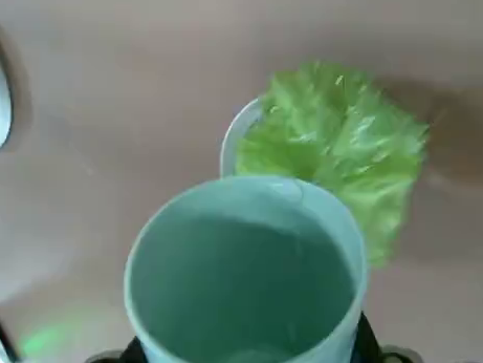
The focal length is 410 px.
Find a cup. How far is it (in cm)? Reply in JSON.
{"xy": [245, 286], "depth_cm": 15.4}
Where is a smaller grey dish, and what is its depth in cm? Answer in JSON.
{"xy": [236, 139], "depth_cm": 28.4}
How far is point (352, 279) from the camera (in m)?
0.121
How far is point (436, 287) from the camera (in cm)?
28.4
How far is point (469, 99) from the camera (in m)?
0.245
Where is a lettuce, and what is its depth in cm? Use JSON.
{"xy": [337, 145], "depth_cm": 23.2}
